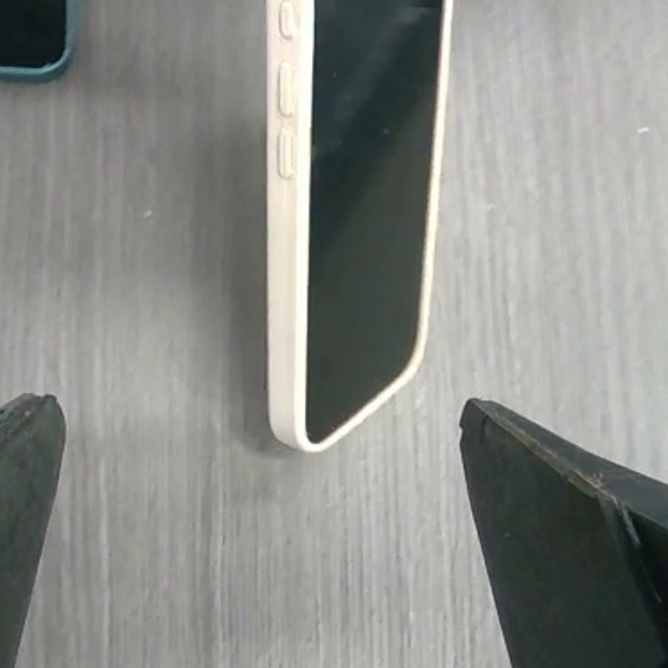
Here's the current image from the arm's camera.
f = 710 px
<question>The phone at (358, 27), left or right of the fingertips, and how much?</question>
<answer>Right by 0.022 metres.</answer>
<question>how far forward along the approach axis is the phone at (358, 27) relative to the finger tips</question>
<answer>0.074 metres.</answer>
